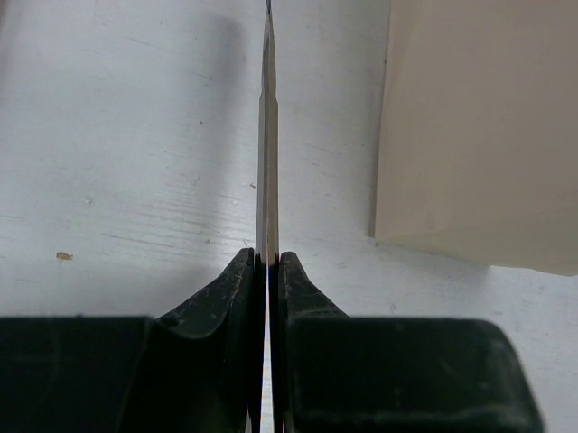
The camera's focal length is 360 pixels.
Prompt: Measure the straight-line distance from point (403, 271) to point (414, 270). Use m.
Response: 0.010m

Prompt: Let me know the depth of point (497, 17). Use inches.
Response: 6.9in

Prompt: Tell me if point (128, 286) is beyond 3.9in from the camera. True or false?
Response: true

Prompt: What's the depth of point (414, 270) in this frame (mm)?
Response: 253mm

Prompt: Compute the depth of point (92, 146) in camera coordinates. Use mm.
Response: 184mm

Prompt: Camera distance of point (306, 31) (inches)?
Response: 9.6in

